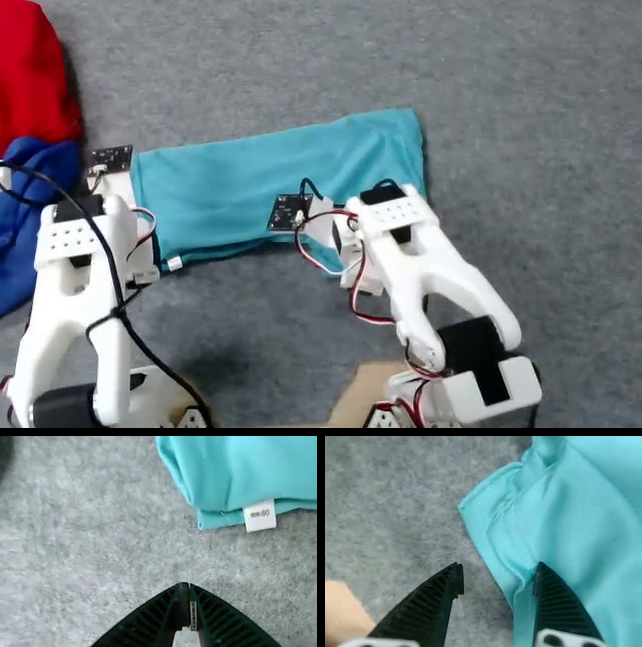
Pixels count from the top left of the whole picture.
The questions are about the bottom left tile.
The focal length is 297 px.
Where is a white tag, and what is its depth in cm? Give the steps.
Position in the image: (260, 517)
Edges: (244, 519), (275, 513)
Size in the image = √((275 − 244)² + (519 − 513)²) = 32 px
Actual size ≈ 1.5 cm
Distance from the camera = focal length × actual size ÷ size in the image = 297 × 1.5 ÷ 32 = 13.9 cm
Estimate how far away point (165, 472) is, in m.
0.144
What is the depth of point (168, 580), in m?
0.168
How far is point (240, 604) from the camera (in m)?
0.175
